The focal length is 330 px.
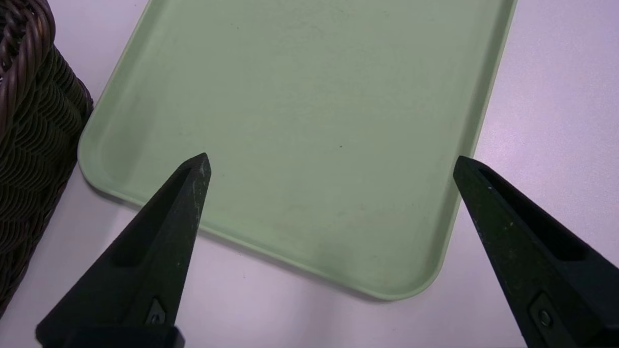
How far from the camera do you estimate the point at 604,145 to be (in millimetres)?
228

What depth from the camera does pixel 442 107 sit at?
0.239 meters

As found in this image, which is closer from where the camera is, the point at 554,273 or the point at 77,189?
the point at 554,273

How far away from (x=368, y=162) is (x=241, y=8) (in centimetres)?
16.3

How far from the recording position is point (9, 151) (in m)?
0.170

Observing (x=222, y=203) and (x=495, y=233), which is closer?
(x=495, y=233)

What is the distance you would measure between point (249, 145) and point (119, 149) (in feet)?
0.334

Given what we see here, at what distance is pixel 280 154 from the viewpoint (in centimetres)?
24.1

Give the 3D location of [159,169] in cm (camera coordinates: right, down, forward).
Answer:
(-11.2, -0.3, 24.5)

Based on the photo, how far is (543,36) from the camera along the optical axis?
247 mm

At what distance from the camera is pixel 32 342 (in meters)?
0.226

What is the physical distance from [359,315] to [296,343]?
0.150ft

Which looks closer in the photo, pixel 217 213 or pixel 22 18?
pixel 22 18

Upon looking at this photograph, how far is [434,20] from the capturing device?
254mm

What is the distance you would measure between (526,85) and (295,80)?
17.0 centimetres

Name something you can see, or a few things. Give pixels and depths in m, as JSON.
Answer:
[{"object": "green tray", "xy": [314, 92], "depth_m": 0.248}]

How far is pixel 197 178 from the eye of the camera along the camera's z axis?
0.351ft

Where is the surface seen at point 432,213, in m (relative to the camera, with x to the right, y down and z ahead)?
(0.084, 0.027, 0.225)
